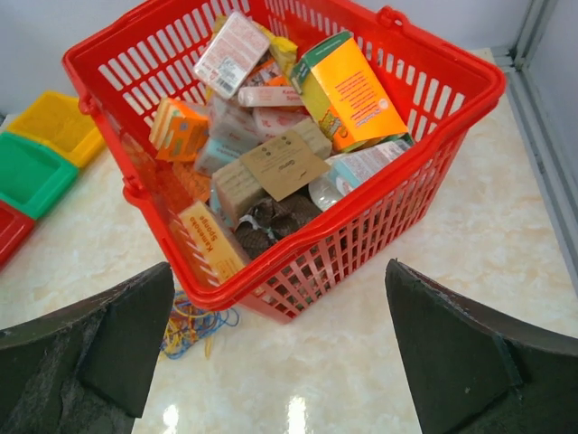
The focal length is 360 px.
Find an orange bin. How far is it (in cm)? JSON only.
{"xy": [137, 62], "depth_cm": 56.1}
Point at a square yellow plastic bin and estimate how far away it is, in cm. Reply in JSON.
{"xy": [52, 122], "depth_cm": 75.4}
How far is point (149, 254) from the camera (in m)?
0.57
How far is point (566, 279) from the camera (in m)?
0.43
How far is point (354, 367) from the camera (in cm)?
42.9
